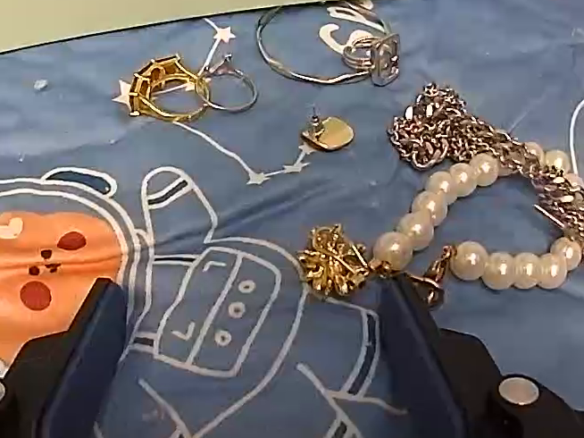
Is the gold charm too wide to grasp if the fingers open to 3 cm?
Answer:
No.
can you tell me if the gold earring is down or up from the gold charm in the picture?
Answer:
Up.
